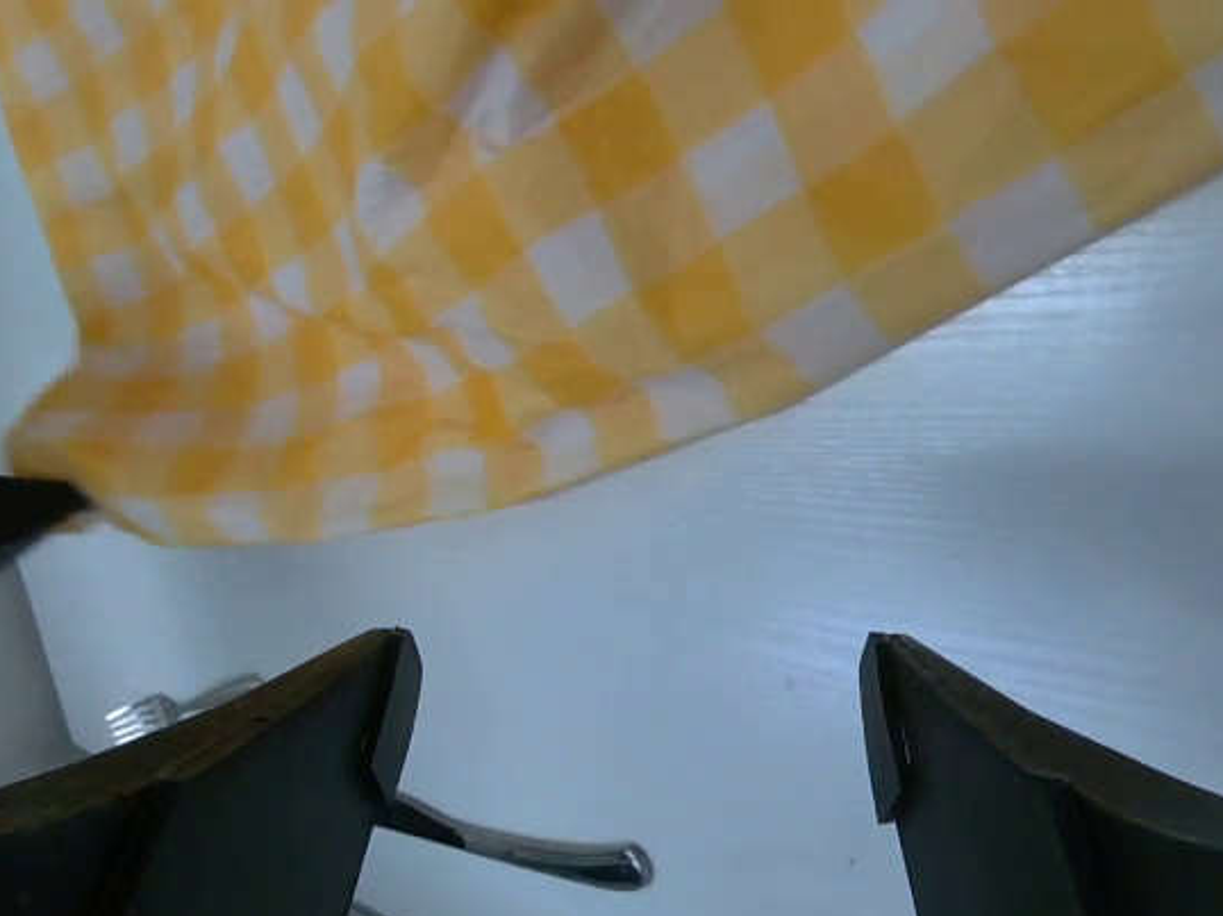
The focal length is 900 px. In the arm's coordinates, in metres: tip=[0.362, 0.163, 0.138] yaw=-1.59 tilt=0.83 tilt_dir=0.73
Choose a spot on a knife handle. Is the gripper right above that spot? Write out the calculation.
Knife handle: at (537, 853)
Spot straight below the gripper: (913, 509)
Error right in the image ≈ -0.157 m
Error up in the image ≈ -0.182 m
Image right, in the arm's axes = (cos(yaw), sin(yaw)) = (cos(-1.59), sin(-1.59)) = (-0.019, -1.000)
Image up, in the arm's axes = (-sin(yaw), cos(yaw)) = (1.000, -0.019)
Move = error right * image right + error up * image up = -0.157 * (-0.019, -1.000) + (-0.182) * (1.000, -0.019) = (-0.179, 0.160) m
Goal = tip + move = (0.362, 0.163) + (-0.179, 0.160) = (0.183, 0.323) m
Length of the move = sqrt((-0.179)^2 + 0.160^2) = 0.240 m
Lined up (within 0.02 m)? 0.240 >= 0.02, so no
